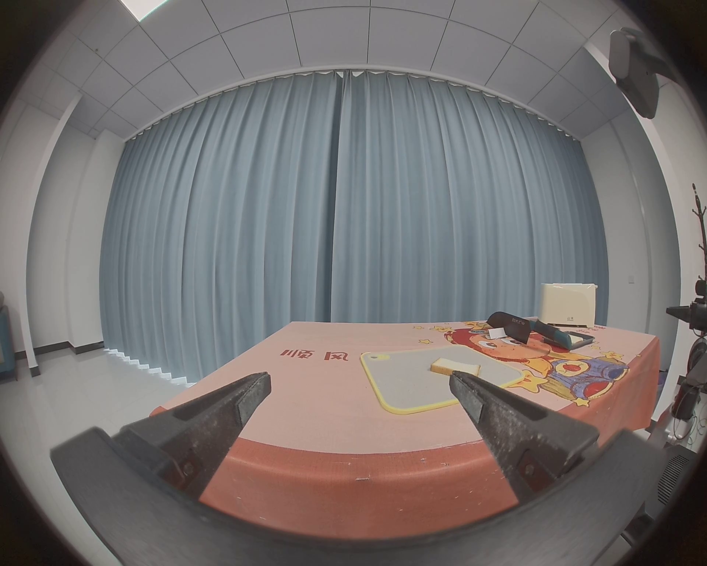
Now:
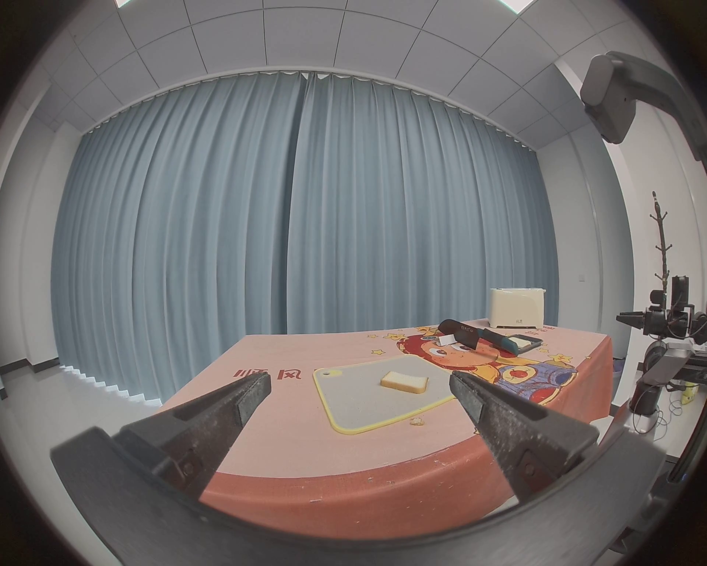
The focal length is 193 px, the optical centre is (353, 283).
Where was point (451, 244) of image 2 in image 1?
[499, 239]
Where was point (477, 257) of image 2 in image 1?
[525, 253]
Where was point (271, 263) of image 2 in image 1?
[317, 256]
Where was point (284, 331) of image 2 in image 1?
[328, 320]
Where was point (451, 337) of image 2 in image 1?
[501, 331]
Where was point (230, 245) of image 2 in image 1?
[277, 239]
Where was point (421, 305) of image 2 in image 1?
[467, 302]
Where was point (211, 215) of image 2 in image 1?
[259, 211]
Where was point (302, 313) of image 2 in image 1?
[346, 305]
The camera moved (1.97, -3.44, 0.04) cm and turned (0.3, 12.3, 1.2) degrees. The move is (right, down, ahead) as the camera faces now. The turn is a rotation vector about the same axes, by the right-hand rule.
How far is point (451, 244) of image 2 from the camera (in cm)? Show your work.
In image 1: (499, 239)
Lens distortion: too large to triangulate
Estimated depth ≈ 139.5 cm
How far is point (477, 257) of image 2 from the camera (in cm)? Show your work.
In image 1: (525, 253)
Lens distortion: too large to triangulate
Estimated depth ≈ 146.3 cm
